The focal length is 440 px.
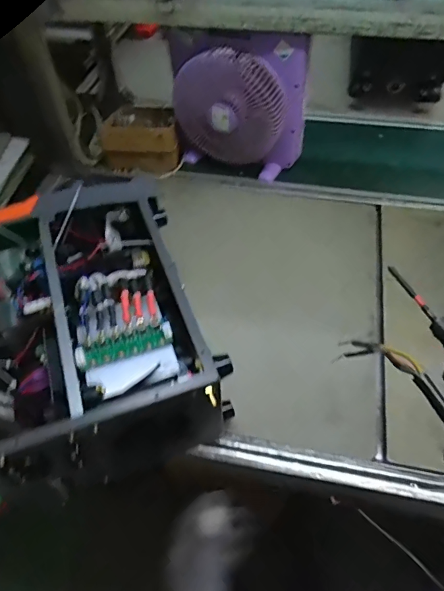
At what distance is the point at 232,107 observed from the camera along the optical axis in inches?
37.51

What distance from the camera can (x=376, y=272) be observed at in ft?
2.932

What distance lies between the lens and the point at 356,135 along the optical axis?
1211 mm

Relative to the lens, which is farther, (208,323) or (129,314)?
(208,323)

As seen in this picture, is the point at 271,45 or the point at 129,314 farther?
the point at 271,45

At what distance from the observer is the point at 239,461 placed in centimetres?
68.3

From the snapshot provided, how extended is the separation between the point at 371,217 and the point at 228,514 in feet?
2.557

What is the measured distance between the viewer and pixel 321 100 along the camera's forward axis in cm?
130.3

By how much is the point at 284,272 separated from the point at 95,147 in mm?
616

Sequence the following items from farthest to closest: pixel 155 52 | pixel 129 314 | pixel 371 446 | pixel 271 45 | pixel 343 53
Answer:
pixel 155 52 > pixel 343 53 > pixel 271 45 > pixel 371 446 > pixel 129 314

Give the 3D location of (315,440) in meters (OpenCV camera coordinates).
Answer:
(0.158, 0.246, 0.747)

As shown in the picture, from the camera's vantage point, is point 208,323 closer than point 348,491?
No

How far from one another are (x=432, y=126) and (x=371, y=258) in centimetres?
57.4

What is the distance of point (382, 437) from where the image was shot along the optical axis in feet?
2.320

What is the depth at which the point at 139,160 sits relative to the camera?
1.105 metres

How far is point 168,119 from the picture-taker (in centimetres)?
107.8

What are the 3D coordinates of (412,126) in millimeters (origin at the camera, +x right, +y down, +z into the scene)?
(537, -477, 1246)

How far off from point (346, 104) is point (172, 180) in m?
0.586

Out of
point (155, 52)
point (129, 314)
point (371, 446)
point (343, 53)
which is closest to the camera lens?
point (129, 314)

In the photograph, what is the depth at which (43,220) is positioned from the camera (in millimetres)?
746

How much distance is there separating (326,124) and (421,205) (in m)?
0.364

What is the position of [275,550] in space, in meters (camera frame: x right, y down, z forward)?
(0.103, 0.496, 0.857)

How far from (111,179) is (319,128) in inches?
22.61
